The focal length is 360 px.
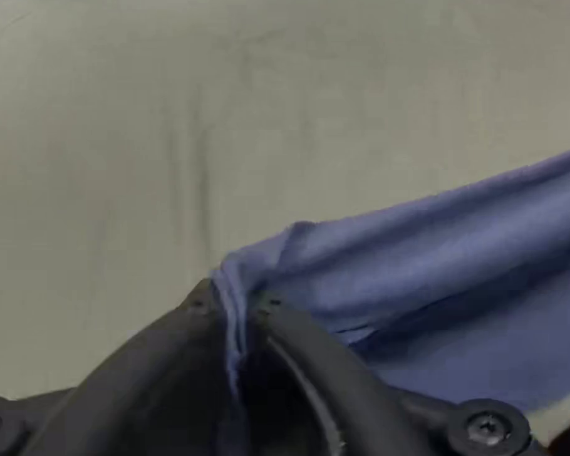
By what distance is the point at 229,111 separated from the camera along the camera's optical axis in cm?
33.7

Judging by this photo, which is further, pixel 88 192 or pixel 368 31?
pixel 368 31

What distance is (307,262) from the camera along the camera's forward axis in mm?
137

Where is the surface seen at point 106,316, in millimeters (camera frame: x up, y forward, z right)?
(-64, 214, -113)

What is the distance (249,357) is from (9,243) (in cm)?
25.0

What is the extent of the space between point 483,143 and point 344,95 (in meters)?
0.156

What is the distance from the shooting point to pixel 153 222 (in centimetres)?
25.9

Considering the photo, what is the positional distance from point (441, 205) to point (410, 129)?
0.675 feet

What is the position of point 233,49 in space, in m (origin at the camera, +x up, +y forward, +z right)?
(0.228, 0.411, -0.062)

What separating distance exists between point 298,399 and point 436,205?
105 mm

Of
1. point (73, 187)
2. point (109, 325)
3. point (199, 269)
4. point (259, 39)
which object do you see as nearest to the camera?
point (109, 325)

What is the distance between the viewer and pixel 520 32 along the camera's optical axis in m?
0.492

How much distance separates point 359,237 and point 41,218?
0.829 ft

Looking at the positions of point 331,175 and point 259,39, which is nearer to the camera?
point 331,175

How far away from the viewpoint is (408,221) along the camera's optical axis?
0.147 metres

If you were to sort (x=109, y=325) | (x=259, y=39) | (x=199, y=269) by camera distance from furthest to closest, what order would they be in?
(x=259, y=39) → (x=199, y=269) → (x=109, y=325)

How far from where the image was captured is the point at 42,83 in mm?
364

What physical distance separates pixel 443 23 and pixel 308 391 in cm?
60.2

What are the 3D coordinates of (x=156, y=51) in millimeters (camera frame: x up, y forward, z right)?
(230, 408, -170)

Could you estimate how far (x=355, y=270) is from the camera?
0.142m

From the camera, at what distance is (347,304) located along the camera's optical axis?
5.63 inches

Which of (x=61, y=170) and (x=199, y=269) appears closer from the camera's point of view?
(x=199, y=269)

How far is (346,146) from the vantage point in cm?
31.4
